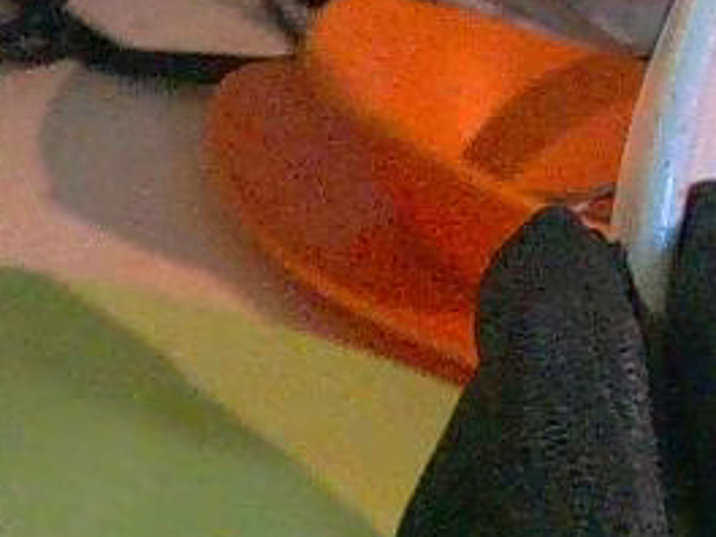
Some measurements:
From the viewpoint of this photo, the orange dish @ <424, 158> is 29 centimetres away.
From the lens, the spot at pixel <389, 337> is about 33 centimetres away.
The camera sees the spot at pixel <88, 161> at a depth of 38 centimetres.
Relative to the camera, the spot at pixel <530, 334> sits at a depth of 7 centimetres.
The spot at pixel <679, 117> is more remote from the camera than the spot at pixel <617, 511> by 2 centimetres.
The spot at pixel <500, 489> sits 6 centimetres from the camera.
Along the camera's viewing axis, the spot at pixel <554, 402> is 7 centimetres out.
